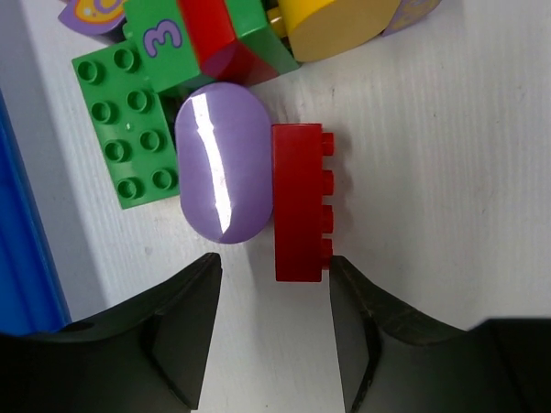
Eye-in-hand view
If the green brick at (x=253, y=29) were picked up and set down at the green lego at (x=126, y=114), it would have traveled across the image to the left.
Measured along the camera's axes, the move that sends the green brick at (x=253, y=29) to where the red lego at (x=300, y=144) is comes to 1.5cm to the right, 2.6cm down and 3.3cm forward.
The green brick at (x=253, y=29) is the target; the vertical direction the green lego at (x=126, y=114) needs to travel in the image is up.
